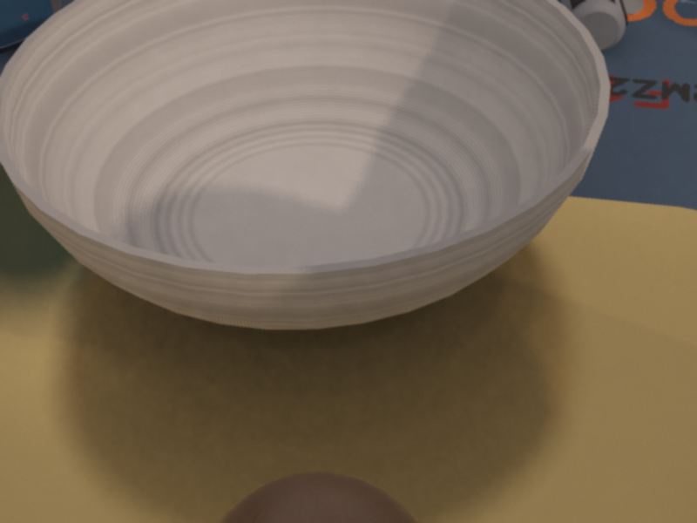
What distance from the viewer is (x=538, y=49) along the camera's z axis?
0.436 metres

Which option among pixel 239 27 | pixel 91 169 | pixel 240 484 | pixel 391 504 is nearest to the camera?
pixel 391 504

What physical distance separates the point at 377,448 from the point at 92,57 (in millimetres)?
181

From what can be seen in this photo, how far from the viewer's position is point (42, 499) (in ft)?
1.141

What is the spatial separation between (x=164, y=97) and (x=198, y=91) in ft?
0.044

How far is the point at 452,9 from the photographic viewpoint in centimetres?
46.3

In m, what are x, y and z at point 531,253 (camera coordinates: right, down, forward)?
(0.060, -0.003, 0.420)

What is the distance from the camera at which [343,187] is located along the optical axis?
1.459ft

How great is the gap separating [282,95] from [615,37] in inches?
5.36

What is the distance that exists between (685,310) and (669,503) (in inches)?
3.06

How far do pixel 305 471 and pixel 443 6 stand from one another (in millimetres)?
194

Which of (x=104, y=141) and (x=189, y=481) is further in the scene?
(x=104, y=141)

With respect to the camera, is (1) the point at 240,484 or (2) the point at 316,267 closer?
(2) the point at 316,267

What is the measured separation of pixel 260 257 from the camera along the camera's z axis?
41.7cm

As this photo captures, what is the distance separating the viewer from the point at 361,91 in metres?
0.475

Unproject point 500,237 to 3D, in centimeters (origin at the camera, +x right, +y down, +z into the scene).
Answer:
(4.1, -0.6, 34.4)

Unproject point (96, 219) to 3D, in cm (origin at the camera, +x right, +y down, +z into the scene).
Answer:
(-8.1, -1.4, 41.2)

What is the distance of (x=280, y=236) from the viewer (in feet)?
1.395

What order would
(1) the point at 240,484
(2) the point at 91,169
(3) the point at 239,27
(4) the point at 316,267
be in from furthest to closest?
(3) the point at 239,27
(2) the point at 91,169
(1) the point at 240,484
(4) the point at 316,267

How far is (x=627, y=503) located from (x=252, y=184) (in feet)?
0.584

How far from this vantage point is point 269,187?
446 mm

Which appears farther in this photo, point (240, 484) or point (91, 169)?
point (91, 169)

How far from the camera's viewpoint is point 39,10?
1.735ft
